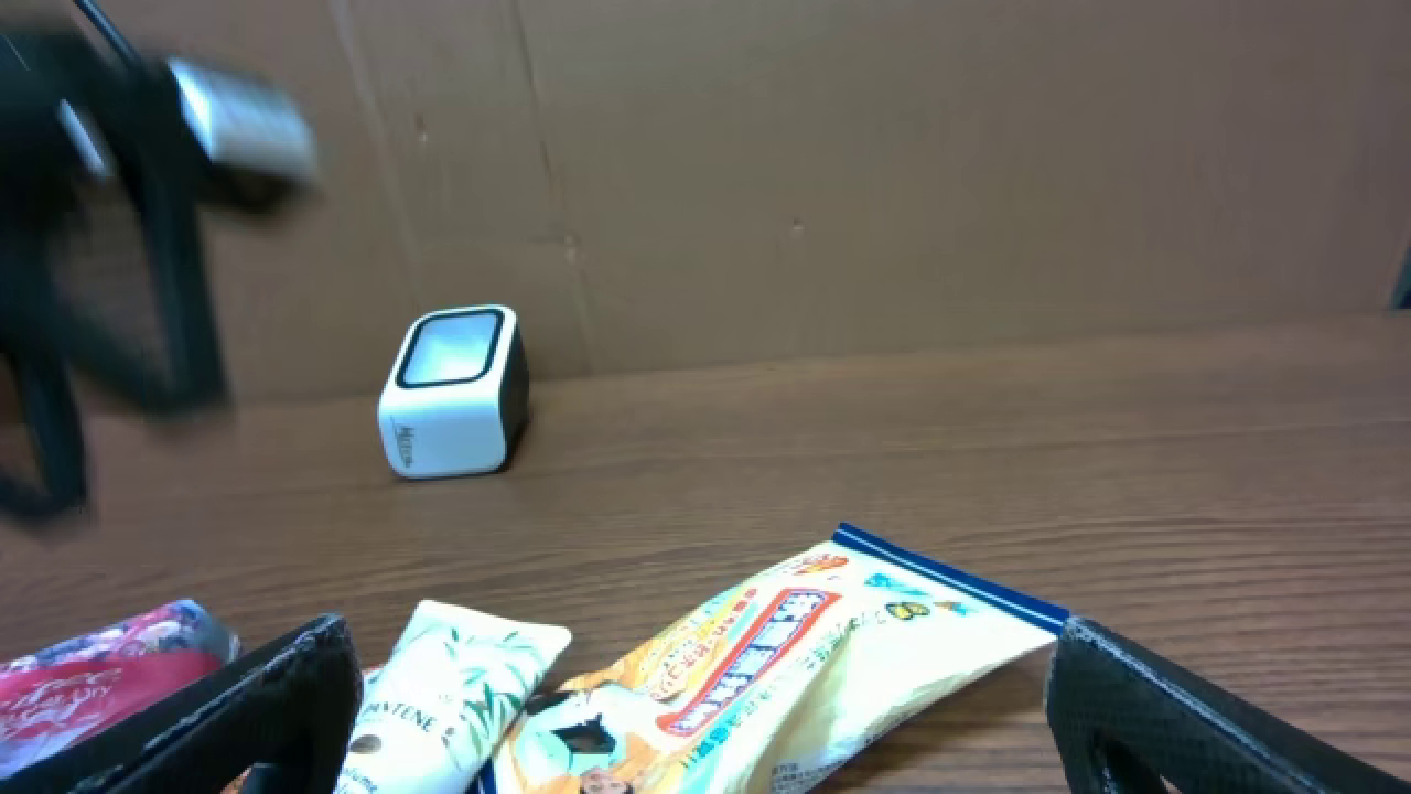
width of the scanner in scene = 104 millimeters.
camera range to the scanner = 501 millimeters.
